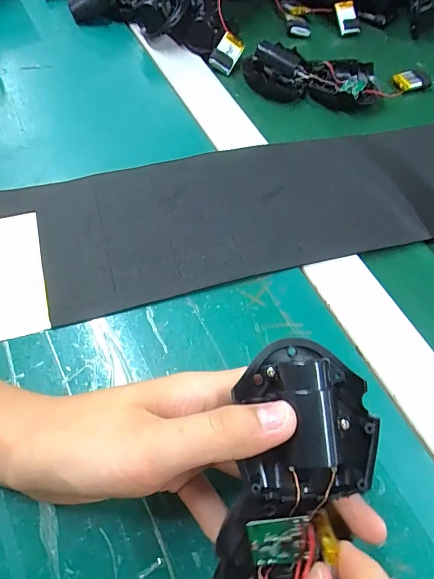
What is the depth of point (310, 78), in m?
0.329
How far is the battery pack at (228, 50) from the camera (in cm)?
35.8
